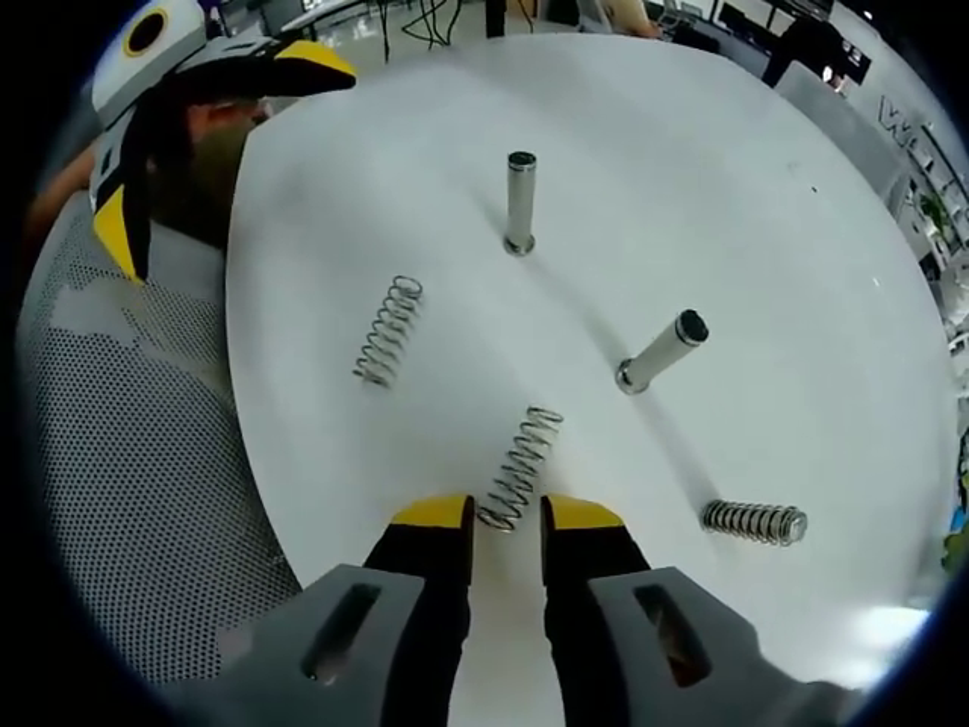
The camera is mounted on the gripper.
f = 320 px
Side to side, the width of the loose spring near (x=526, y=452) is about 1.6 cm.
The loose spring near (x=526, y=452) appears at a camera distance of 12.9 cm.
